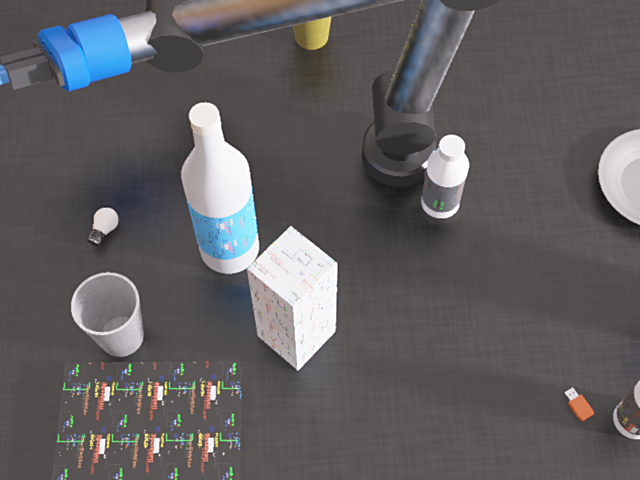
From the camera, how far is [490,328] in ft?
3.991

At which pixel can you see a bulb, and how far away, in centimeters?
(102, 225), 125.5 centimeters

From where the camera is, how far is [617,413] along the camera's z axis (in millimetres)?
1148

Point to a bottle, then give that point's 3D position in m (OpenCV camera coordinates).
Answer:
(219, 196), at (-0.111, -0.048, 1.082)

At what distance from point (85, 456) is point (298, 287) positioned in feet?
1.079

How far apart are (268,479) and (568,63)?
72.2 cm

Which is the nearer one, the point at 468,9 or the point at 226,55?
the point at 468,9

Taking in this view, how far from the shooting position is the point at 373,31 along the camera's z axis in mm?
1427

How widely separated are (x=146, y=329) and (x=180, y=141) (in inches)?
10.89

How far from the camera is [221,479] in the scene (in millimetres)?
1109

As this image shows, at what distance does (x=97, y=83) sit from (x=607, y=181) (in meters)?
0.714

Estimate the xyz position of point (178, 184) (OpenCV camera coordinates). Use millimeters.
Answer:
(-189, -74, 1311)

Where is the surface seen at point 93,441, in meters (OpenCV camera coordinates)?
(-0.261, 0.232, 1.129)

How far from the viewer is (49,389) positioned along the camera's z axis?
1.183 metres

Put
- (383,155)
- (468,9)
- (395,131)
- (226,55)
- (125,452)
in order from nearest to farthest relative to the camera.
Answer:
(468,9)
(125,452)
(395,131)
(383,155)
(226,55)

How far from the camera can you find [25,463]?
1142 millimetres

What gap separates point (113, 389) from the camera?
3.797ft

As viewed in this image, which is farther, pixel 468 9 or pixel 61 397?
pixel 61 397

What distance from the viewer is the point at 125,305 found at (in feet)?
3.919
